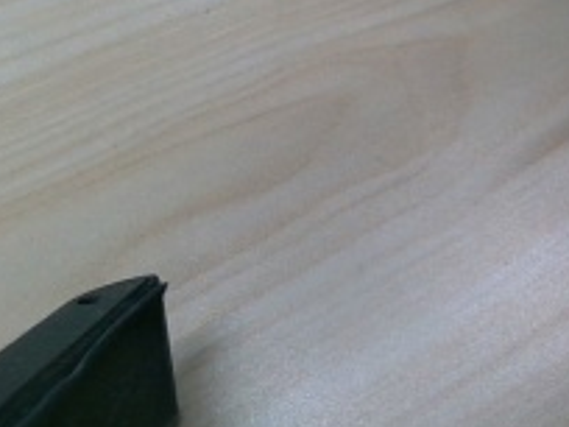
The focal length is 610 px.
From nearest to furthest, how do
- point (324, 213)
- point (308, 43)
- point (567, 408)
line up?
point (567, 408) → point (324, 213) → point (308, 43)

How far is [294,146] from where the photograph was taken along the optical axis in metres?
0.12

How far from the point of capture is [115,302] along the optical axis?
80 millimetres

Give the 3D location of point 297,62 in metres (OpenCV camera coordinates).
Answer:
(0.003, -0.032, 0.134)

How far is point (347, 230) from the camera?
112 millimetres

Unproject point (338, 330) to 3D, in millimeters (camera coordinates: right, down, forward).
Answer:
(9, 20, 102)

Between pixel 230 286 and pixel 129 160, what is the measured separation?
35 mm

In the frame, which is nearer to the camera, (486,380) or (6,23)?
(486,380)

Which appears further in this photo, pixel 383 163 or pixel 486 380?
pixel 383 163

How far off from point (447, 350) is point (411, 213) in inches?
1.07

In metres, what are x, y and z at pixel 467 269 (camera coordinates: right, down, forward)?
(0.032, 0.010, 0.104)

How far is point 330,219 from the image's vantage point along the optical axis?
11.3 centimetres

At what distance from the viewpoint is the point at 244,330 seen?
0.10m

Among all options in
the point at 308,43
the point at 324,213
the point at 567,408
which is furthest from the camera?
the point at 308,43

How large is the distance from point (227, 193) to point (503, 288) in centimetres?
5.5

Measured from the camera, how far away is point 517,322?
0.10 meters

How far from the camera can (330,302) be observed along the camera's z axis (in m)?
0.10

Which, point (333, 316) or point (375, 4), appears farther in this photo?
point (375, 4)

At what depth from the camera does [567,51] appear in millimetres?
126

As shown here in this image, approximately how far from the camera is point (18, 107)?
0.14 metres

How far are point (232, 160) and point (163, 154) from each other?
0.046ft
